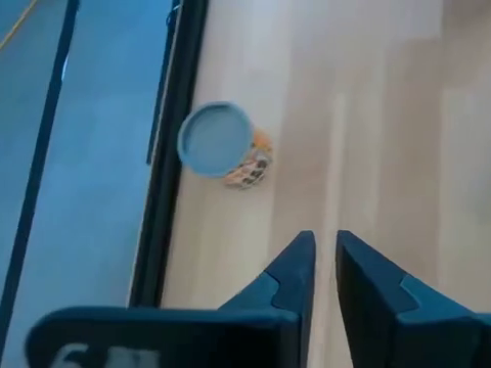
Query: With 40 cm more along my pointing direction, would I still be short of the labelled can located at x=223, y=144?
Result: No
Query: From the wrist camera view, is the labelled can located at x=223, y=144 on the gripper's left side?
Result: Yes
